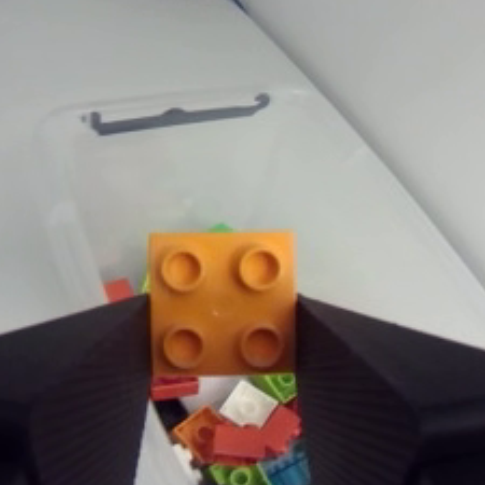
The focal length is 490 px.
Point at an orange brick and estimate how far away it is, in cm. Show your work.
Position in the image: (223, 289)
Opposite edges: (223, 233), (223, 373)
Apparent size = 373 - 233 = 140 px
Physical size ≈ 3.0 cm
Depth = focal length · physical size / apparent size = 490 · 3.0 / 140 = 10.5 cm
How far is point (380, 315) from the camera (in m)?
0.283
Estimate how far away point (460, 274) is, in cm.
48.7
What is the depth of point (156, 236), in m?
0.100
